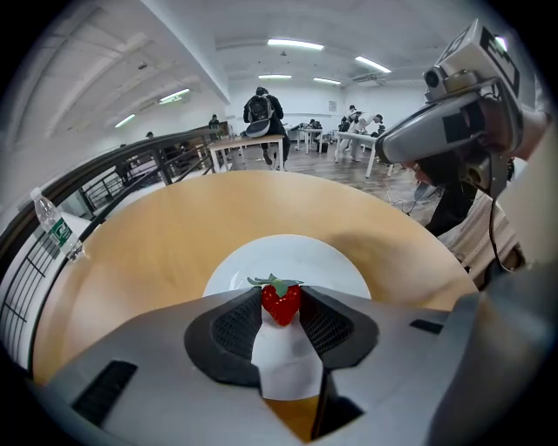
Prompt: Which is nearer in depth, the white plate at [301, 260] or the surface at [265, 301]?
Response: The surface at [265, 301]

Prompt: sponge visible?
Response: No

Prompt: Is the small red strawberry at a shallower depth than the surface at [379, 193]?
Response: Yes

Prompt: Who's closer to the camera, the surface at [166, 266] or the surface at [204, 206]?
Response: The surface at [166, 266]

